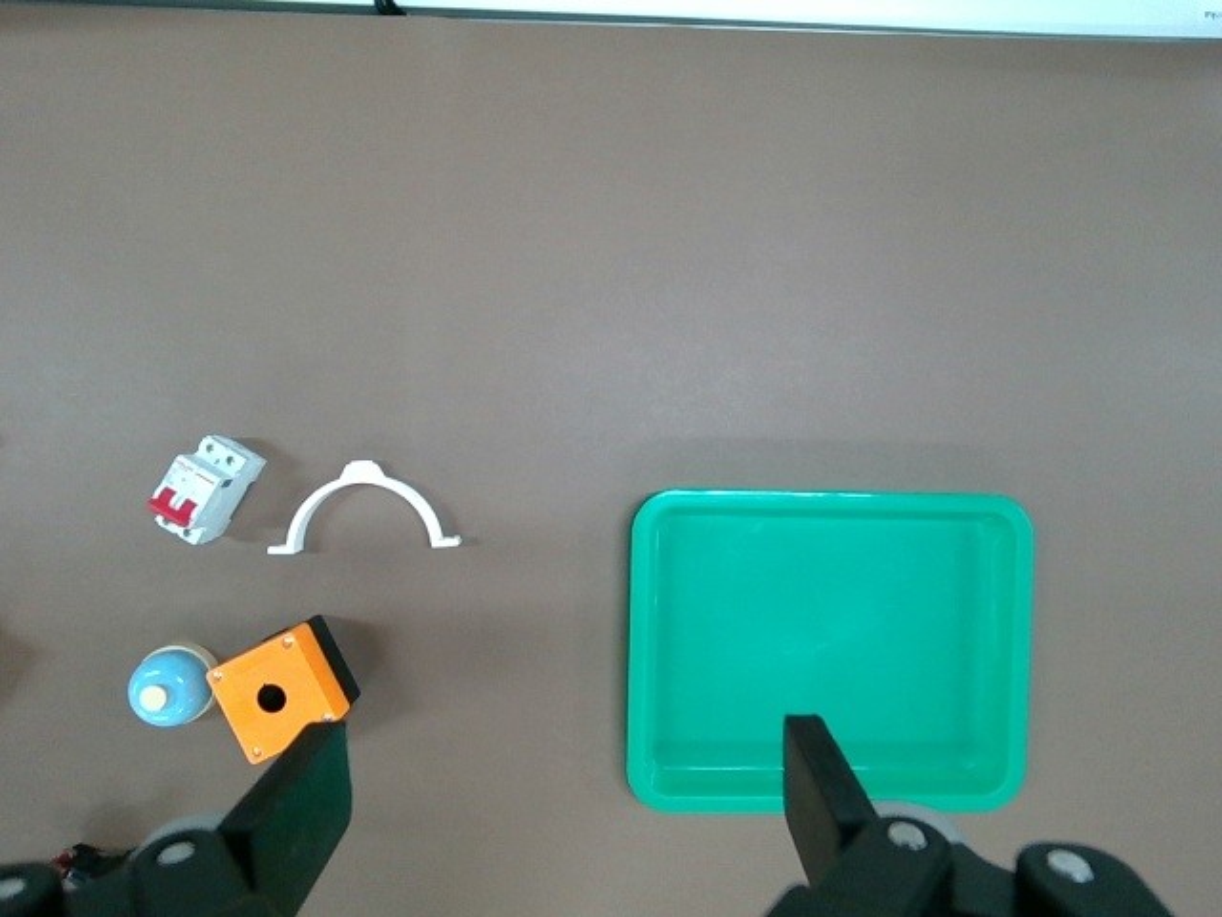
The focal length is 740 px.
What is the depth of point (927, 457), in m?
0.627
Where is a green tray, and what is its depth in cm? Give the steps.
Location: (871, 612)
Opposite edges: (631, 651), (1028, 651)
Span in the image = 1028 − 631 = 397 px
True span ≈ 33.1 cm
Depth = focal length × true span ÷ span in the image = 740 × 33.1 ÷ 397 = 61.7 cm
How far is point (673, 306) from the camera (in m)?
0.615
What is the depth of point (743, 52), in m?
0.612
